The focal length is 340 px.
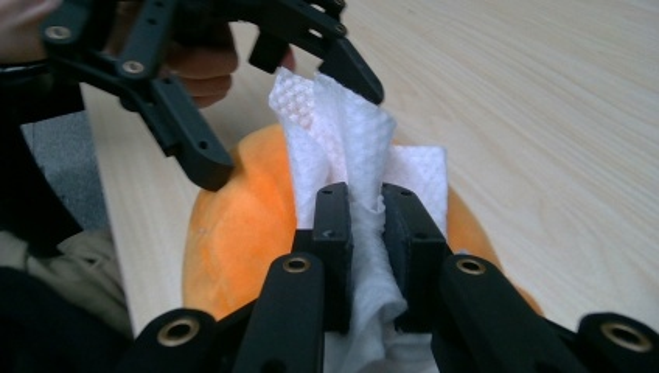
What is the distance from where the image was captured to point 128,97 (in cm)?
12.7

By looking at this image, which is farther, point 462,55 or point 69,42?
point 462,55

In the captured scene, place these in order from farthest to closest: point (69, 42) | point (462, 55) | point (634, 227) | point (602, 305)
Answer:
1. point (462, 55)
2. point (634, 227)
3. point (602, 305)
4. point (69, 42)

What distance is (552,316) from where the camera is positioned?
0.174m

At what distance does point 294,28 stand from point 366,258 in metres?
0.130

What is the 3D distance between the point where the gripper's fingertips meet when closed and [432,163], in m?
0.044

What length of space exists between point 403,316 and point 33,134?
176.1 cm

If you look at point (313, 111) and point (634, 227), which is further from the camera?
point (634, 227)

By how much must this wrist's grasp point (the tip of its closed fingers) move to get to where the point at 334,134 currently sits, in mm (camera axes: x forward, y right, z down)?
(18, -7, -26)

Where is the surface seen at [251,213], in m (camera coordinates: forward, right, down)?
(0.107, -0.025, 0.009)

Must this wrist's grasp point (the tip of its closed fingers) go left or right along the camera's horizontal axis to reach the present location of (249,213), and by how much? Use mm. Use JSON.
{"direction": "left", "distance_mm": 34}

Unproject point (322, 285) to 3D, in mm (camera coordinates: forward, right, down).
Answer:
(63, -1, 18)

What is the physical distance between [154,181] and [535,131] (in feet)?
0.954

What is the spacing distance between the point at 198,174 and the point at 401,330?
0.089 meters

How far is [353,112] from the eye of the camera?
121 millimetres

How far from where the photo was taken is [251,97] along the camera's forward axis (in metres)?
0.311

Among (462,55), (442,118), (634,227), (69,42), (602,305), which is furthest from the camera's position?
(462,55)

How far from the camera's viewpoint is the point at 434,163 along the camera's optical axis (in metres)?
0.137

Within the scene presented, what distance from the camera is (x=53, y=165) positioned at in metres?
1.218

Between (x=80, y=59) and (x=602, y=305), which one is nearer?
(x=80, y=59)

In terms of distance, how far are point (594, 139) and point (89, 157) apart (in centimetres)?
145.0

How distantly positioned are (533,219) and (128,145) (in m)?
0.314

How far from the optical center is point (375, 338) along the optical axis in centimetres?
7.3

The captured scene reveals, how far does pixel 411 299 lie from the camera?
2.96 inches

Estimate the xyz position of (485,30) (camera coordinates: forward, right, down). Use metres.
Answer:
(0.335, 0.156, -0.156)

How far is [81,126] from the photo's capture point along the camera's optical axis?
1.332 metres

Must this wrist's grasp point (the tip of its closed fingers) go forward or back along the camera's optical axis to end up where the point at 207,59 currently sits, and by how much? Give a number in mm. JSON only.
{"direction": "forward", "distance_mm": 69}
